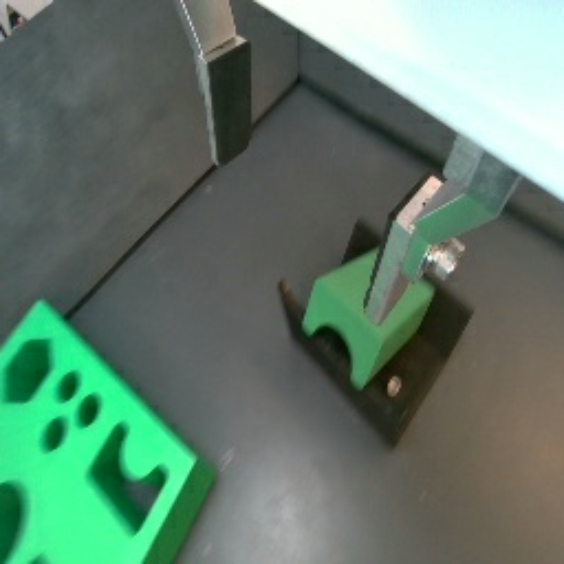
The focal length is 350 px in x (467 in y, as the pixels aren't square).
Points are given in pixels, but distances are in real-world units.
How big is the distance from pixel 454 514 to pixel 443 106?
26.8 centimetres

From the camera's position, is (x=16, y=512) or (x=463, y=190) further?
(x=16, y=512)

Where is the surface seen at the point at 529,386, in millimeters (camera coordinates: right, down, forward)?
(212, 64, 284)

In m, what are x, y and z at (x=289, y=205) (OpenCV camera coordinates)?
(0.017, -0.070, 0.411)

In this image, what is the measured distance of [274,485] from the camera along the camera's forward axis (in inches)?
11.47

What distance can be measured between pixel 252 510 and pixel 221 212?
0.837 ft

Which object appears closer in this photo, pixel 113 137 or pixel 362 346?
pixel 362 346

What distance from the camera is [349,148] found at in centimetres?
43.0

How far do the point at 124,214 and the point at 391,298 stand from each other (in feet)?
1.219

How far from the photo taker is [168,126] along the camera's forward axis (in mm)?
427

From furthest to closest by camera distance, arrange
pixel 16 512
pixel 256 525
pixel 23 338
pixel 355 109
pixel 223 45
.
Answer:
pixel 355 109 → pixel 23 338 → pixel 16 512 → pixel 256 525 → pixel 223 45

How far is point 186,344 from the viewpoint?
362 millimetres

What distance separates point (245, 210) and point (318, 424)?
0.693ft

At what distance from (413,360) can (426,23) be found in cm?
26.9

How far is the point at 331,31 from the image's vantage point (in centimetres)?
8.1

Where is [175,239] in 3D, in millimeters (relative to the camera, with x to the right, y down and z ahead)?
(-123, -42, 423)

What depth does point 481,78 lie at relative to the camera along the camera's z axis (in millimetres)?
62

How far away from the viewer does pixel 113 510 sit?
26.0cm

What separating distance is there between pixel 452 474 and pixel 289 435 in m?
0.133

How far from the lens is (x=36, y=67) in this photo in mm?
372

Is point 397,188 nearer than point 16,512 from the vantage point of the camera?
No

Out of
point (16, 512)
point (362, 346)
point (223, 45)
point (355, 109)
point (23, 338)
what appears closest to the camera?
point (223, 45)

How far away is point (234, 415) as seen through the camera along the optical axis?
1.057ft
